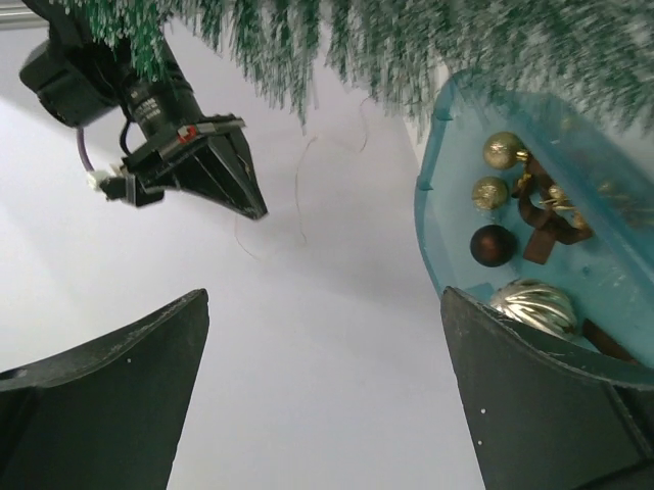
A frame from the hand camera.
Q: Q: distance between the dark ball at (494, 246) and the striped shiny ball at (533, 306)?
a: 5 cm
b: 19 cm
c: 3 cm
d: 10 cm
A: d
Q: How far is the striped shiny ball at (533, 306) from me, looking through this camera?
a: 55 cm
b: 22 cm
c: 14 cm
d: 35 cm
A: d
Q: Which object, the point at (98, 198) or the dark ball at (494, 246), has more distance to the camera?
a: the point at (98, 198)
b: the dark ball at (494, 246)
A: a
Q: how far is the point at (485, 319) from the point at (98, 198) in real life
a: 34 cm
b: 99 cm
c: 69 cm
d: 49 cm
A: c
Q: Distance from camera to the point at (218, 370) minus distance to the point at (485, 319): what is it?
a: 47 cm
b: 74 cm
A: a
